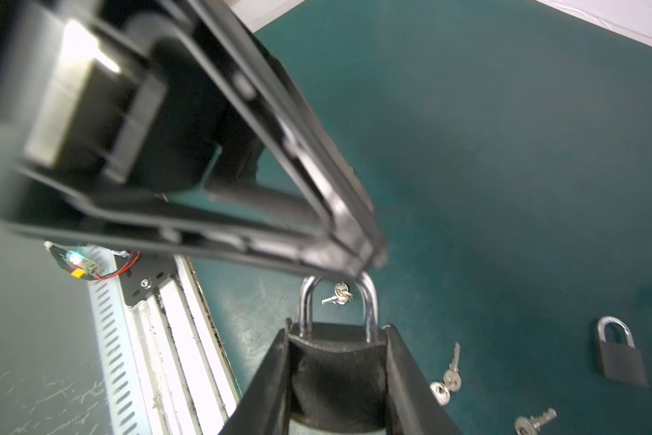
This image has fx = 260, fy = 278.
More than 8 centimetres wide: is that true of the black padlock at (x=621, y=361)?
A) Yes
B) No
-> B
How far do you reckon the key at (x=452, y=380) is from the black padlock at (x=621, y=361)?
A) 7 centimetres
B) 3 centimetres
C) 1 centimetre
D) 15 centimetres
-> D
